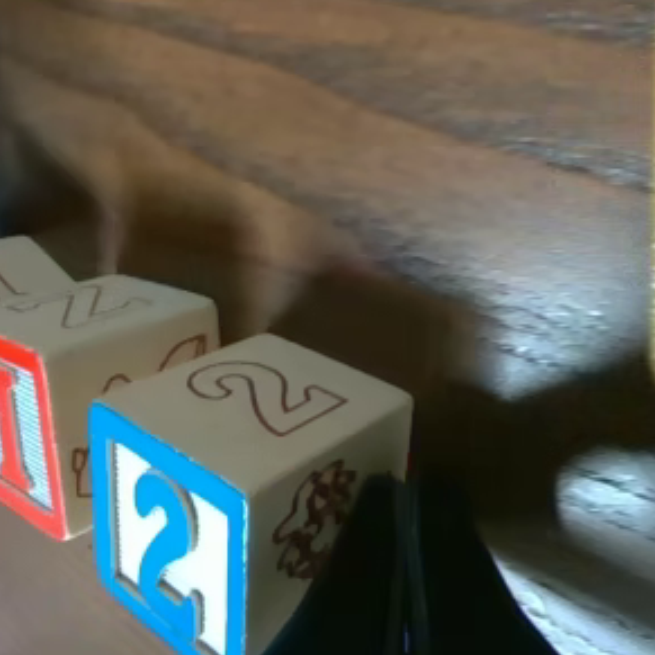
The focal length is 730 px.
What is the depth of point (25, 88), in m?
0.143
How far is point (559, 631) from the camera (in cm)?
9.0
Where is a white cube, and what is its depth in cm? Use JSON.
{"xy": [246, 442], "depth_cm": 8.1}
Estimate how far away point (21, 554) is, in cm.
19.1
